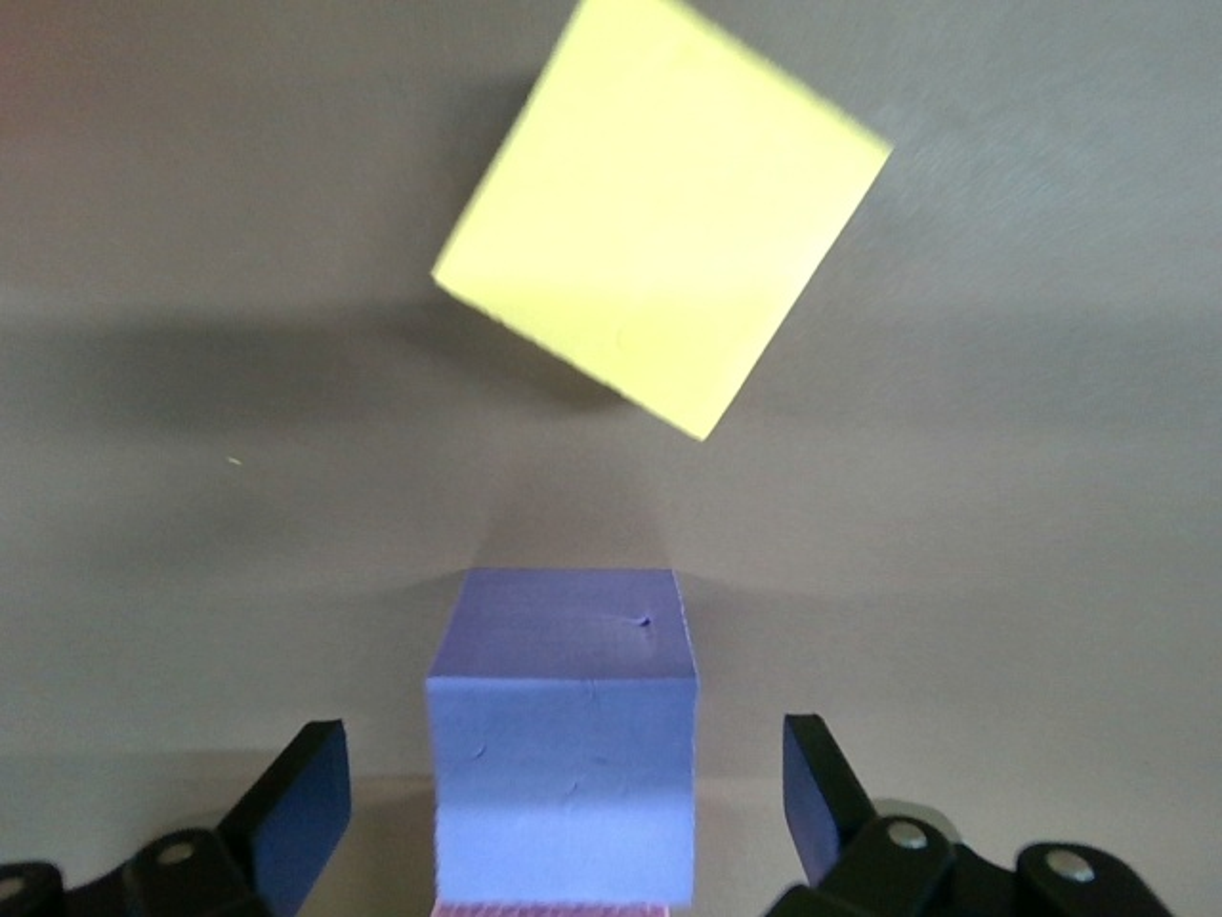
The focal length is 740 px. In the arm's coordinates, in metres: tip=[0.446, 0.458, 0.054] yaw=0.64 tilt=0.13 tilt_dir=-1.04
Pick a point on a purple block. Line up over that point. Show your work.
Purple block: pixel (566, 717)
Spot straight below the gripper: (567, 730)
Error right in the picture ≈ 0.000 m
Error up in the picture ≈ 0.005 m
Picture right, in the arm's axes = (cos(yaw), sin(yaw)) = (cos(0.64), sin(0.64)) = (0.802, 0.597)
Picture up, in the arm's axes = (-sin(yaw), cos(yaw)) = (-0.597, 0.802)
Move = error right · picture right + error up · picture up = 0.000 · (0.802, 0.597) + 0.005 · (-0.597, 0.802) = (-0.003, 0.004) m
Goal = tip + move = (0.446, 0.458) + (-0.003, 0.004) = (0.443, 0.462) m
Distance to move = √((-0.003)² + 0.004²) = 0.005 m
Lined up before moving (within 0.02 m)? 0.005 < 0.02, so yes
